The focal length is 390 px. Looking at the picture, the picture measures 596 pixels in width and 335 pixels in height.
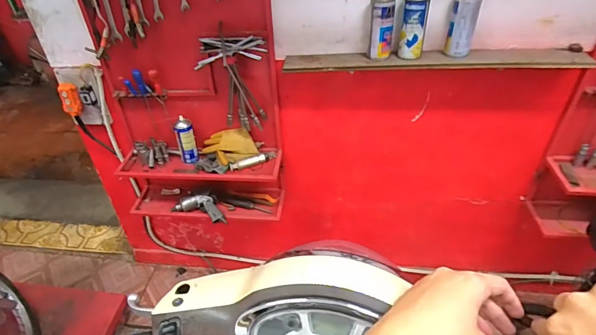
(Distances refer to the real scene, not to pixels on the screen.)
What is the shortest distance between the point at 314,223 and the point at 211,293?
45.24 inches

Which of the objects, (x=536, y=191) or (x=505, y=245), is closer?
(x=536, y=191)

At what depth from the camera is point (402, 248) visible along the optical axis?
166.4 centimetres

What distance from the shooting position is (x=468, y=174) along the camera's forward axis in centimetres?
144.3

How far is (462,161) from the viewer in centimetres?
142.3

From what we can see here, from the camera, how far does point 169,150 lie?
138.5 cm

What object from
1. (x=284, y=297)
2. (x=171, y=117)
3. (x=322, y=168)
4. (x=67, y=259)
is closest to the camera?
(x=284, y=297)

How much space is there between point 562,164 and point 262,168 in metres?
0.953

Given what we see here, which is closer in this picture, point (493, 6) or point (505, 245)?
point (493, 6)

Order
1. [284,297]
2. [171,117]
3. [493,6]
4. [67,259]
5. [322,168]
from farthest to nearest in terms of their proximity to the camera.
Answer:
1. [67,259]
2. [322,168]
3. [171,117]
4. [493,6]
5. [284,297]

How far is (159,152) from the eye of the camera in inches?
53.81

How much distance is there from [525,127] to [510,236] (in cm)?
44.3

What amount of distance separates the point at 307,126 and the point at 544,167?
30.70 inches

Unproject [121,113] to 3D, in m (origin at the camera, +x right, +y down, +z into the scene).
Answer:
(-0.644, -0.197, 1.360)

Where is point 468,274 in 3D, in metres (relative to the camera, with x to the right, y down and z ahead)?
(0.157, 0.101, 0.390)

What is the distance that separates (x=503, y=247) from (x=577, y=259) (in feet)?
0.714

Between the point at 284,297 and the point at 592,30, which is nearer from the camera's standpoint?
the point at 284,297

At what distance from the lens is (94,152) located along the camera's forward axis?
145.9 centimetres

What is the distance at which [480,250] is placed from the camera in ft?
5.297

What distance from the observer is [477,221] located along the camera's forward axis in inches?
60.99

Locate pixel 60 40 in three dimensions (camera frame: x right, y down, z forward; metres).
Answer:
(-0.778, -0.414, 1.202)

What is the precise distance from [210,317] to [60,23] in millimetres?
1178

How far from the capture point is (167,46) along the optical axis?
1.167 metres
